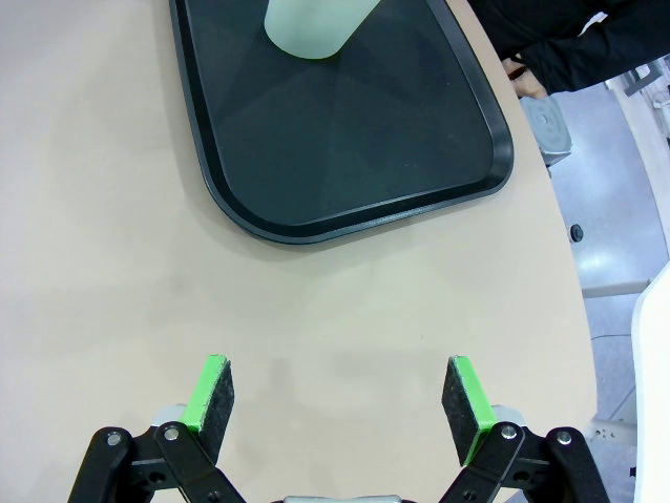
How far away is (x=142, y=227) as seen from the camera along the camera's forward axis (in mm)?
213

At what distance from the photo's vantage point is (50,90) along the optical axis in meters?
0.20

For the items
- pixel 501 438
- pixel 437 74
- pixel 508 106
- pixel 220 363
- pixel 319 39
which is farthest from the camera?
pixel 508 106

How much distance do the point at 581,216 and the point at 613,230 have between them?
344 millimetres

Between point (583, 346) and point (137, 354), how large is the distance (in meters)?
0.40

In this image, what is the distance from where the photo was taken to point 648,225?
5.973 ft

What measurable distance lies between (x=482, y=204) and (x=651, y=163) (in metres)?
2.79

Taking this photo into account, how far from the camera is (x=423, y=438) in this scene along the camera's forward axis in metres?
0.25

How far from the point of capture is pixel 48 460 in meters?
0.16

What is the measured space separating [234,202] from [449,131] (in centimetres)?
18.9

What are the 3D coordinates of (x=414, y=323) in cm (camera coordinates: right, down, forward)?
(5.7, 5.2, 26.3)

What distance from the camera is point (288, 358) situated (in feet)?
0.76

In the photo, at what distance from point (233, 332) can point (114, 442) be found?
0.462 feet

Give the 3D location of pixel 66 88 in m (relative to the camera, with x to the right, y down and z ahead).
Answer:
(-0.191, -0.117, 0.203)

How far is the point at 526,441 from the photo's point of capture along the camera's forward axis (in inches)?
3.20

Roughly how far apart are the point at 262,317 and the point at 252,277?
26 millimetres

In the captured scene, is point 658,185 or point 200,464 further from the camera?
point 658,185

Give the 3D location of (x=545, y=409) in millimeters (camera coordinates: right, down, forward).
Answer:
(198, 147, 297)

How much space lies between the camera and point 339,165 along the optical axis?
0.26 metres

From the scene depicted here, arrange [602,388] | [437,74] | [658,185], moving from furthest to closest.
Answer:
[658,185] → [602,388] → [437,74]

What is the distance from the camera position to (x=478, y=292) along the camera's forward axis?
0.29 meters

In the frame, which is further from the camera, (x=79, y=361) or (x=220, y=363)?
(x=79, y=361)

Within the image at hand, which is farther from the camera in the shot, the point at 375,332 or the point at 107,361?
the point at 375,332
